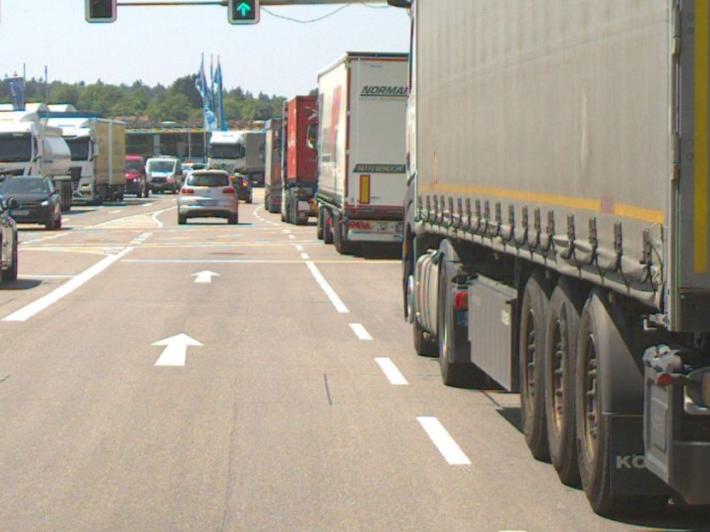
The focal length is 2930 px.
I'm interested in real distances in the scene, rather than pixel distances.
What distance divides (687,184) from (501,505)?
3538 mm

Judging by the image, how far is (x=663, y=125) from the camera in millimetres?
11499

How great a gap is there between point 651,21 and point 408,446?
5633 millimetres

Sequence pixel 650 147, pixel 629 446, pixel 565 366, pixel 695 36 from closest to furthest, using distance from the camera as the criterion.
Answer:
pixel 695 36
pixel 650 147
pixel 629 446
pixel 565 366

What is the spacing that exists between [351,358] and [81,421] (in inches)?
268

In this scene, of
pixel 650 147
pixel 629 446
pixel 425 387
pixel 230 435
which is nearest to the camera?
pixel 650 147

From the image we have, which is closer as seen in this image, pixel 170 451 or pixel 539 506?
pixel 539 506

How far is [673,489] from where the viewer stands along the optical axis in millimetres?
12543

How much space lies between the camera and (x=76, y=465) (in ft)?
51.1

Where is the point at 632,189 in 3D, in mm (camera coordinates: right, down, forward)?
(1165, -322, 12409)

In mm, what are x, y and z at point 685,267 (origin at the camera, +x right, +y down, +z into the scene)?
(1193, 7, 10692)

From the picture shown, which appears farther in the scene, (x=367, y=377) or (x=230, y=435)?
(x=367, y=377)

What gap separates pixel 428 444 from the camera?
1702 cm

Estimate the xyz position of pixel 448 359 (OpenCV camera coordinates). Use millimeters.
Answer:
(781, 785, 24797)

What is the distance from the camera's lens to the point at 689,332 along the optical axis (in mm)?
10813

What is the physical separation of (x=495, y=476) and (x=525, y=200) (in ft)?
8.17

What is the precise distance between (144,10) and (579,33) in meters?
45.9

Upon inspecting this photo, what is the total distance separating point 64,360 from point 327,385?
3.26 m

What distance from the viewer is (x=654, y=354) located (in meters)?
12.6

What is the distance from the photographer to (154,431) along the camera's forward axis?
17.7m

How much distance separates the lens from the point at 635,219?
482 inches

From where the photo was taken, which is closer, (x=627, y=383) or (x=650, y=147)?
(x=650, y=147)

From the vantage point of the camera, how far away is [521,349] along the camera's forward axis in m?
18.1
